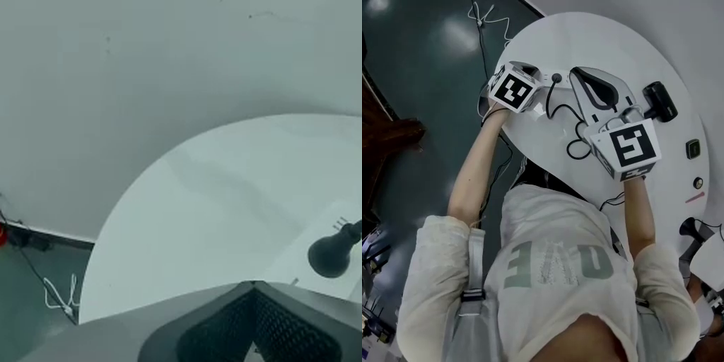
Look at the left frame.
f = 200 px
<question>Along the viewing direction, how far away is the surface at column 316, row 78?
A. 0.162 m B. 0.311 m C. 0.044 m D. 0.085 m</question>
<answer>B</answer>
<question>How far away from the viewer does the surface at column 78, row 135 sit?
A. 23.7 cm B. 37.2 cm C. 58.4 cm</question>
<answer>C</answer>
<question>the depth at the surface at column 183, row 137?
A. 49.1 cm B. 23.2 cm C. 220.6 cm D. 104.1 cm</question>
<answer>A</answer>
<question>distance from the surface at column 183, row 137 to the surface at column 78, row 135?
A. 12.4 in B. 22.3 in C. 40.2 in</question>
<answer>A</answer>
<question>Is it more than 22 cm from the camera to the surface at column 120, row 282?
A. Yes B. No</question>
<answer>B</answer>
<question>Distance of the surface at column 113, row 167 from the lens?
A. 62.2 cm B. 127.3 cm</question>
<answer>A</answer>
